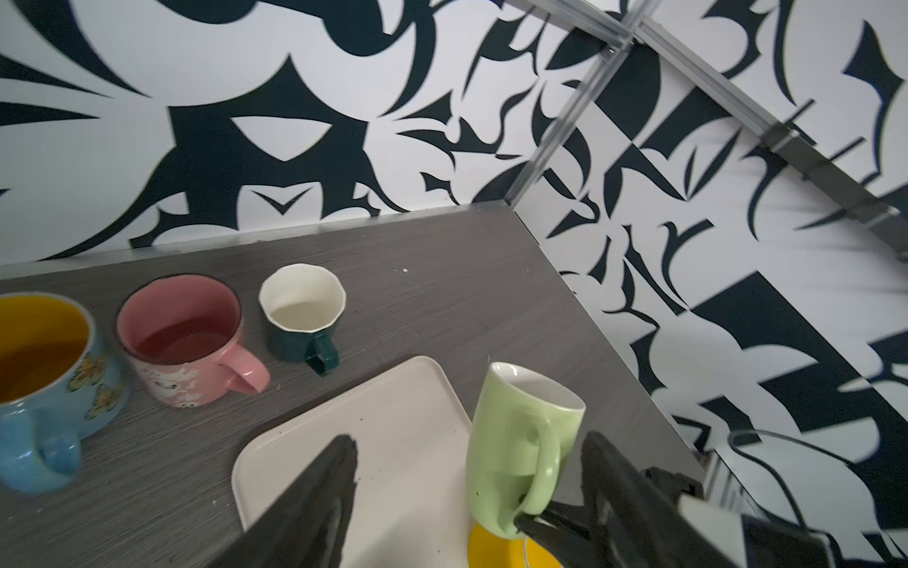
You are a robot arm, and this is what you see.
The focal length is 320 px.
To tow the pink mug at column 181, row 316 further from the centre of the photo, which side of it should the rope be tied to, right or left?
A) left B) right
A)
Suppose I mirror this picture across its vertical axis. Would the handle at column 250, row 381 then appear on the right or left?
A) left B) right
B)
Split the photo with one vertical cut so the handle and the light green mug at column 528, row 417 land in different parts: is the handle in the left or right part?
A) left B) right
A)
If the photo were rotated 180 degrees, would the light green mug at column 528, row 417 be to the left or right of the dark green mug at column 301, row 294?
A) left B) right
A)
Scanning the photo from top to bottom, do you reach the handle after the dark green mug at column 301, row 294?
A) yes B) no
A)
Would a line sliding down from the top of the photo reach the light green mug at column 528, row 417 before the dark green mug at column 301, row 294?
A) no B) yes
A)
